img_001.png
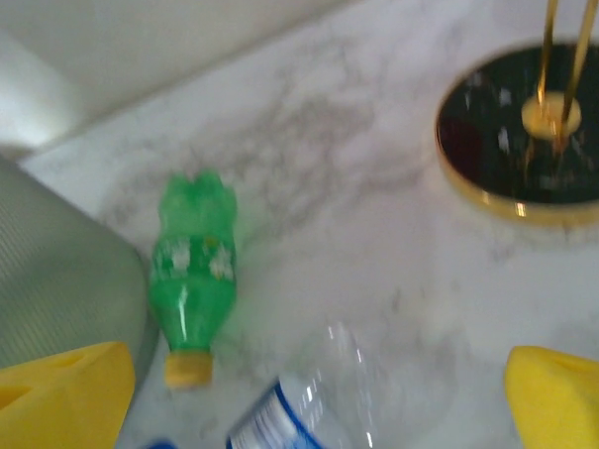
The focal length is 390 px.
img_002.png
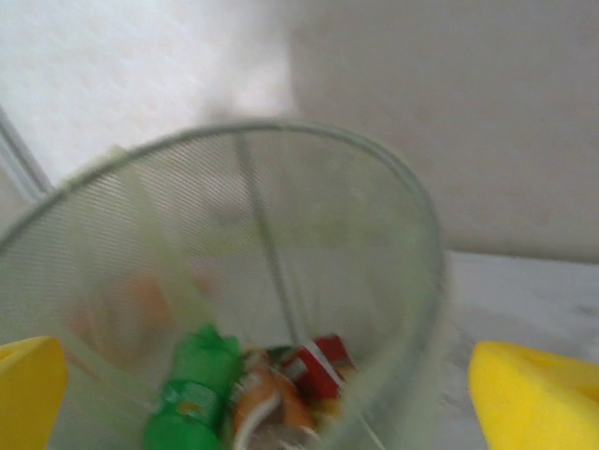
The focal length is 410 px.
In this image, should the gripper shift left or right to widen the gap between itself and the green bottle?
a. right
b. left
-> a.
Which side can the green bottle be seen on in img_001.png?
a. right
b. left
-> b.
